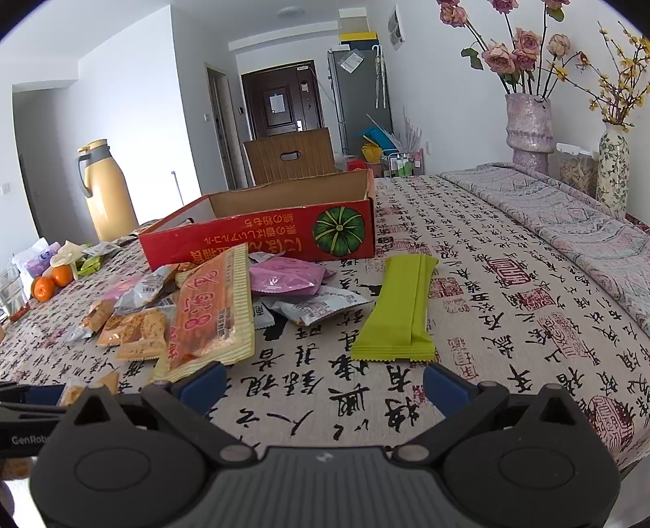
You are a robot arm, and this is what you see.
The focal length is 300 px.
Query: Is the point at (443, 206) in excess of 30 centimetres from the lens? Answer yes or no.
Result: yes
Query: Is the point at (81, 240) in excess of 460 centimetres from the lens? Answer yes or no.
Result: no
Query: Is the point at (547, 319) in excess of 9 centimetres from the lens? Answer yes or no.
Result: yes
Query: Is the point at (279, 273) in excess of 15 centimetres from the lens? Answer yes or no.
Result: yes
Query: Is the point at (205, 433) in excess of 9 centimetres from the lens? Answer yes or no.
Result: no
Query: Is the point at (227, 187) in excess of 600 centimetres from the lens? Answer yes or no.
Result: no
